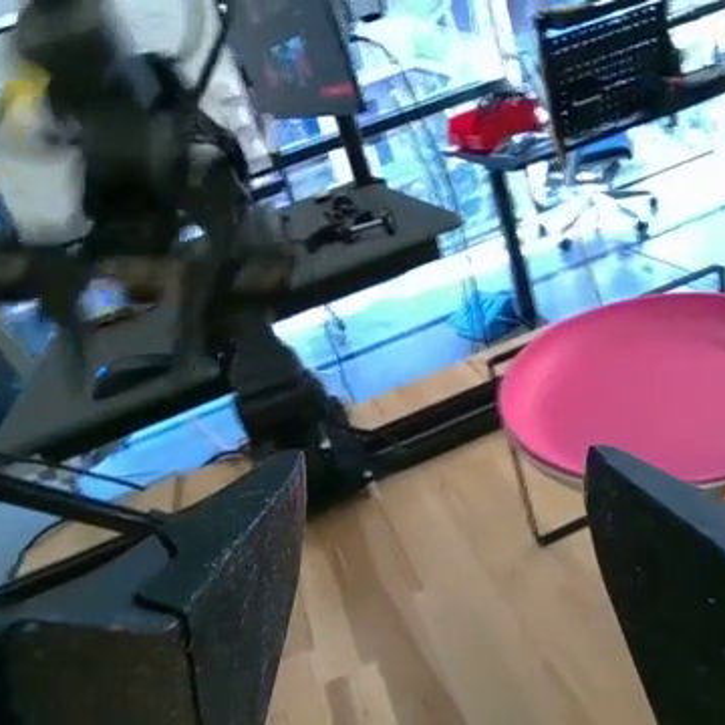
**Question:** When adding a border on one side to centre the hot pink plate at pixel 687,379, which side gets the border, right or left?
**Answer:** Right

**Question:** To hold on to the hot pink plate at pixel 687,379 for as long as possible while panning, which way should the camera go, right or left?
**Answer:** Right

